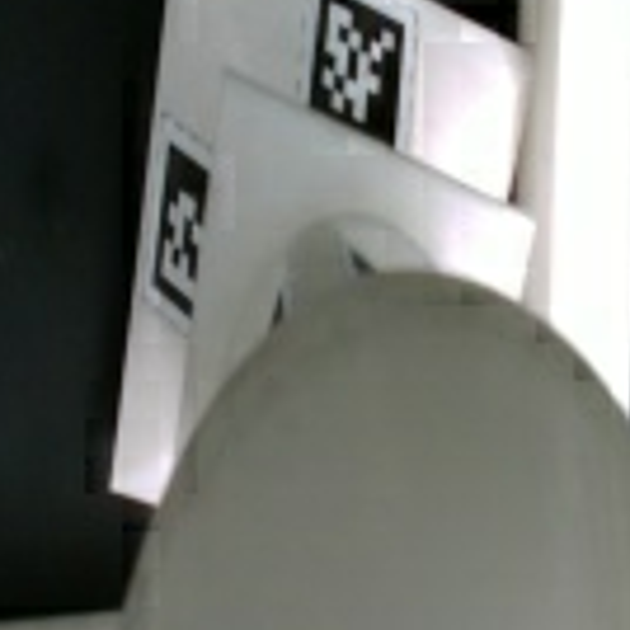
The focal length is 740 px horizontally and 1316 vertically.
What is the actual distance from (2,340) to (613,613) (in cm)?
17.3

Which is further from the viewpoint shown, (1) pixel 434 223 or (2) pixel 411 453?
(1) pixel 434 223

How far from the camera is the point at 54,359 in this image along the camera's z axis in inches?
7.94

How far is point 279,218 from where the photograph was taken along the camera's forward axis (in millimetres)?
143

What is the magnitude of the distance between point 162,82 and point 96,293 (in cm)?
3.8

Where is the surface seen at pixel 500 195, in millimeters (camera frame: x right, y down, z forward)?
(48, -18, 192)

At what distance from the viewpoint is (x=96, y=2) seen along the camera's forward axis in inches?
7.55

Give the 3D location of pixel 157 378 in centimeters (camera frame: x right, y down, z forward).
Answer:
(-3.8, 0.9, 18.3)

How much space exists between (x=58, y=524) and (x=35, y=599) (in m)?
0.014

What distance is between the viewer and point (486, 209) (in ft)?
0.475

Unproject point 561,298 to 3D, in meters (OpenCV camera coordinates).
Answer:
(0.059, -0.002, 0.175)

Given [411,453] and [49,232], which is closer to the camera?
[411,453]

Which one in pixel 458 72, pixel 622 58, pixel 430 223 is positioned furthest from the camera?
pixel 458 72

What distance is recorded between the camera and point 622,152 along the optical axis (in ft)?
0.561

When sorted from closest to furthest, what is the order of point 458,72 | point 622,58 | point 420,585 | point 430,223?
point 420,585 → point 430,223 → point 622,58 → point 458,72

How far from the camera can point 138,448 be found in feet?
0.605

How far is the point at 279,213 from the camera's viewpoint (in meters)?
0.143

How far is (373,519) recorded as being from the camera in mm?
68

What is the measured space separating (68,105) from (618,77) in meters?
0.135

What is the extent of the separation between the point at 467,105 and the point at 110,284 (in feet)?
0.319

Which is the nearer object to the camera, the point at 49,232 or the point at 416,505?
the point at 416,505

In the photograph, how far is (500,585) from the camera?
0.220 ft
